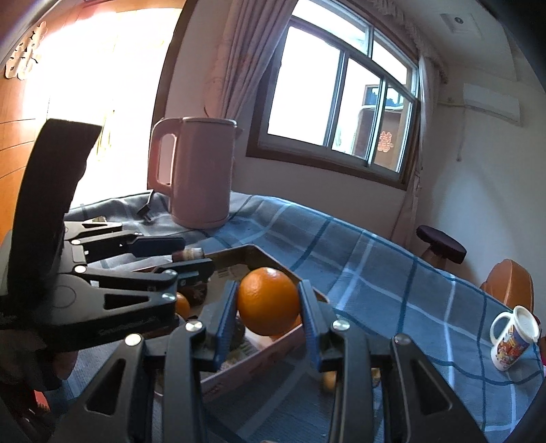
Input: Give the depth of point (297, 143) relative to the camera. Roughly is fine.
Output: 129 centimeters
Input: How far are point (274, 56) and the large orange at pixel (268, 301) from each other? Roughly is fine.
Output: 133 centimeters
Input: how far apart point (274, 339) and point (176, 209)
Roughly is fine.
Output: 33 centimeters
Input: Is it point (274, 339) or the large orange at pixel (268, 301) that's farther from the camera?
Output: Point (274, 339)
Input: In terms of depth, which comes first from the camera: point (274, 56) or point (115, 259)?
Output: Point (115, 259)
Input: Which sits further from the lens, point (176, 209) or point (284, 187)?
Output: Point (284, 187)
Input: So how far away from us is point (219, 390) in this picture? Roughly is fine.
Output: 13 centimeters
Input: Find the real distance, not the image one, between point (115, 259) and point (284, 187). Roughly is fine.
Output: 118 centimeters
